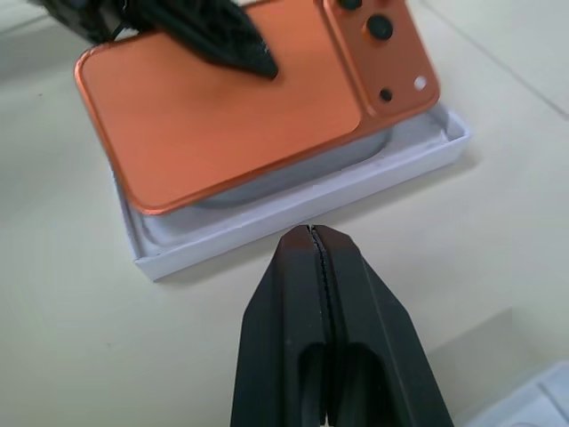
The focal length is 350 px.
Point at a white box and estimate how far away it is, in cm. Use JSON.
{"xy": [433, 128], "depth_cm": 21.0}
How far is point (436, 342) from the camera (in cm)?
14.8
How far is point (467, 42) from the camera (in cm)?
25.7
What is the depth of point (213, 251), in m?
0.167
